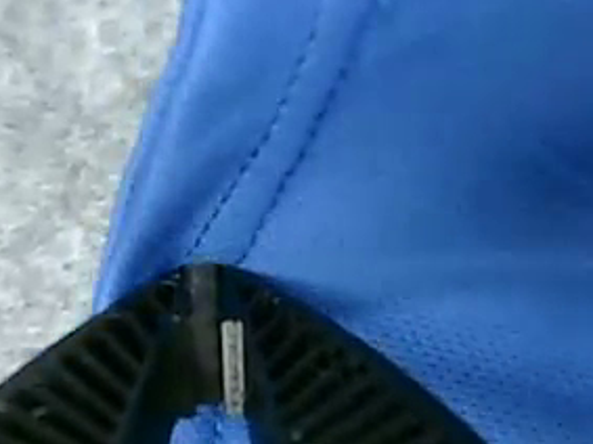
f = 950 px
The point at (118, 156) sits 11.5cm from the camera.
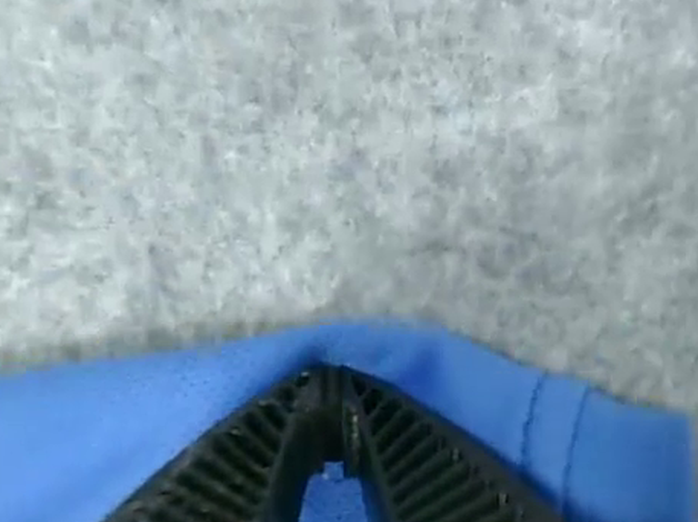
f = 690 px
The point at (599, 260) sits 10.9cm from the camera.
